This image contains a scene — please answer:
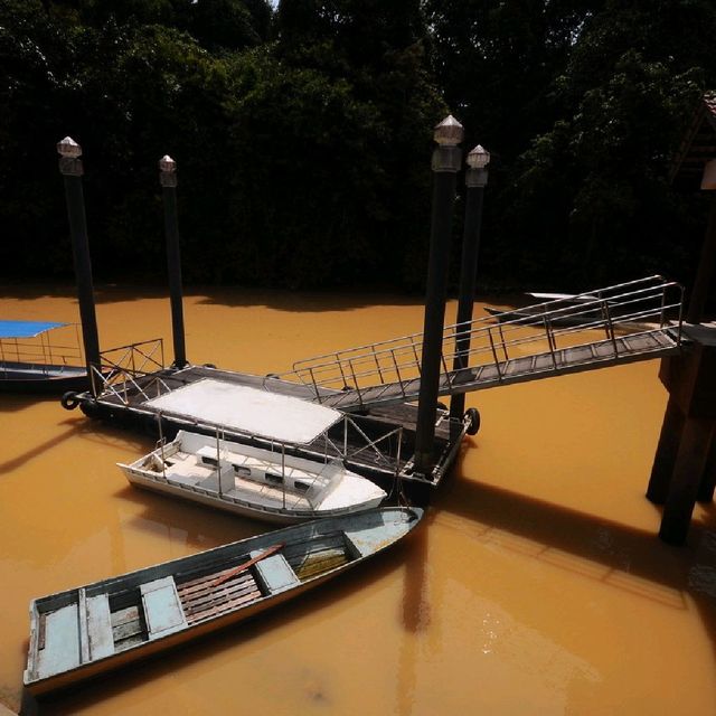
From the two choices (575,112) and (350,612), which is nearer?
(350,612)

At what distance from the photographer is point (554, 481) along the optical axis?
401 inches

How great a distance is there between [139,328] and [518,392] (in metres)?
15.0

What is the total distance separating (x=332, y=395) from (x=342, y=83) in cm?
1932

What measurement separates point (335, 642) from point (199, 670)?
163cm

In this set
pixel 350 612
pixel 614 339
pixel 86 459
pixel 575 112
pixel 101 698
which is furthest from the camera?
pixel 575 112

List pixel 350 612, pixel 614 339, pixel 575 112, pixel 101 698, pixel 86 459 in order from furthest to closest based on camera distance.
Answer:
pixel 575 112, pixel 86 459, pixel 614 339, pixel 350 612, pixel 101 698

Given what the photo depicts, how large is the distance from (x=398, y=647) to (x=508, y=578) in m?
2.15

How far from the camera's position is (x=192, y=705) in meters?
5.57

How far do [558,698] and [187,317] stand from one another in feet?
66.7

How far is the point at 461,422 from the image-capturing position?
10750 millimetres

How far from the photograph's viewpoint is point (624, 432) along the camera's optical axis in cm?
1238

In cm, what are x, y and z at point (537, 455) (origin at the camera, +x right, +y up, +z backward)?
(395, -216, -1120)

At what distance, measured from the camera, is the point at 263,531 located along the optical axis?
8.40 m

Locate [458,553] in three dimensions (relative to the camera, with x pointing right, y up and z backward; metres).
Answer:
(1.60, -3.11, -8.10)

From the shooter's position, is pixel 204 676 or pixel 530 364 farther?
pixel 530 364

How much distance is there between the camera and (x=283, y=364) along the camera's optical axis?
16.8 meters

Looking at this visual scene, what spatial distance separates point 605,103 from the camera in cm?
2288

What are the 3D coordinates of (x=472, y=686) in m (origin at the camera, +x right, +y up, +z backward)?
(1.33, -3.81, -5.91)

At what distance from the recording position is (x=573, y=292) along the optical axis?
91.9 feet

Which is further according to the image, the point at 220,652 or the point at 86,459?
the point at 86,459

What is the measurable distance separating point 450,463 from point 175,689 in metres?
5.67

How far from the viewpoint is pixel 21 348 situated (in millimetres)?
17484
